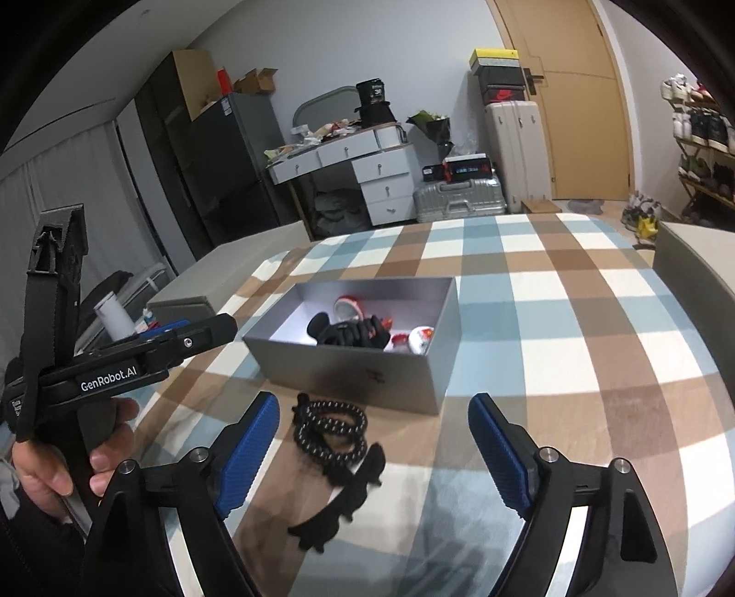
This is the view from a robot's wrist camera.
| depth to the surface at (139, 263) (cm) | 228.7 |
| Euclidean distance the surface at (139, 263) to the surface at (518, 530) (cm) | 353.8 |
| the surface at (209, 118) distance to camera (cm) | 146.0 |
| line length the surface at (230, 505) to the surface at (235, 245) (cm) | 84.1 |
| the surface at (331, 494) distance from lens (cm) | 16.9 |
| the surface at (235, 245)/the surface at (230, 505) farther from lens | surface at (235, 245) |
| Euclidean the surface at (331, 494)–the surface at (606, 338) (cm) | 26.7 |
| the surface at (606, 338) depth value (cm) | 19.7 |
